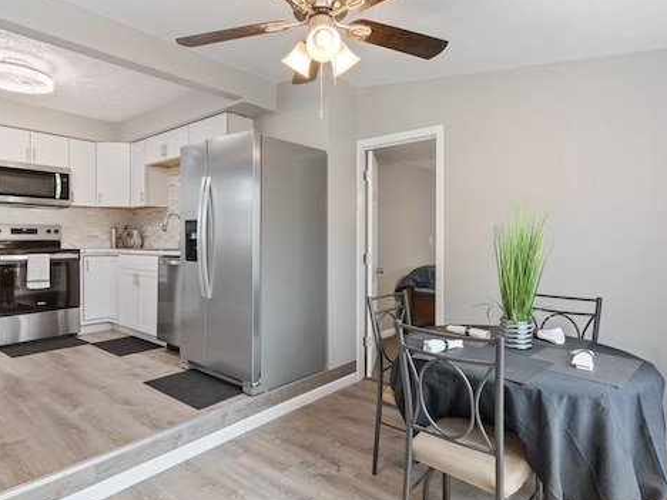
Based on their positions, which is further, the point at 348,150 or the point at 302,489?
the point at 348,150

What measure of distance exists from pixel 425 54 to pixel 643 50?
1.45 m

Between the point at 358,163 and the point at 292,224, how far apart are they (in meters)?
0.93

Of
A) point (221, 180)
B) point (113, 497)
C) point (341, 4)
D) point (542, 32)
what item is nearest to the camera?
point (341, 4)

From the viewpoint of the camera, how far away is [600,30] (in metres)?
2.42

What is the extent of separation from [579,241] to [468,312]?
2.75 feet

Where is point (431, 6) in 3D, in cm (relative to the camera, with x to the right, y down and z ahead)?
(51, -129, 224)

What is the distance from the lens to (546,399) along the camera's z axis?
5.14ft

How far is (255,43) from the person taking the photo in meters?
2.74

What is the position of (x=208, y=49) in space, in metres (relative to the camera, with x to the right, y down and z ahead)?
(-0.87, -1.39, 2.80)

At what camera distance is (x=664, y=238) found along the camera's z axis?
2.57m

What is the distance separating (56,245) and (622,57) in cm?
546

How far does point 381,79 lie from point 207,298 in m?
2.19

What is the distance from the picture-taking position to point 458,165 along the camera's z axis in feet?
10.5

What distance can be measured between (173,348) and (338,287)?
175cm

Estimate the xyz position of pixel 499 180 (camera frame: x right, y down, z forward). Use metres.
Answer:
(1.13, -0.49, 3.03)

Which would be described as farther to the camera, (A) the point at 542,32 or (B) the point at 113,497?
(A) the point at 542,32

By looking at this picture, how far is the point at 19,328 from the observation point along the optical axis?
3.98 m

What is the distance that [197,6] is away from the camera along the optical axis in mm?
2195

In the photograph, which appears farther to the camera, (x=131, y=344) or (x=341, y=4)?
(x=131, y=344)

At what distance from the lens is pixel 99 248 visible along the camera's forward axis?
4.98 meters

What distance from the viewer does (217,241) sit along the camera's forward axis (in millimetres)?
3060

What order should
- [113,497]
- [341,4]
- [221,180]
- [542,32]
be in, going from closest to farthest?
[341,4] → [113,497] → [542,32] → [221,180]
